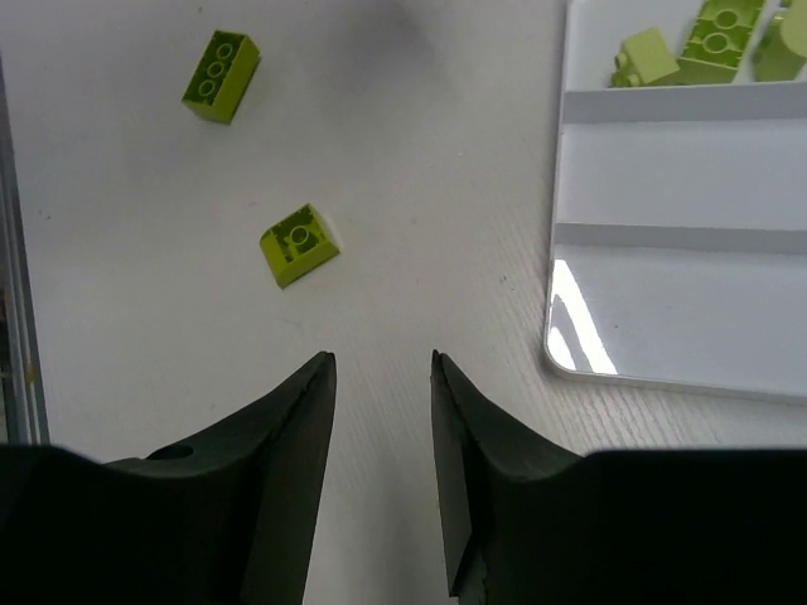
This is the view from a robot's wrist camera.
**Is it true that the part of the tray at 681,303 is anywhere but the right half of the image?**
no

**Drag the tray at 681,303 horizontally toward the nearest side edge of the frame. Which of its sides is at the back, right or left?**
left

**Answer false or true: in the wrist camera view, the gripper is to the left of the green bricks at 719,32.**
true

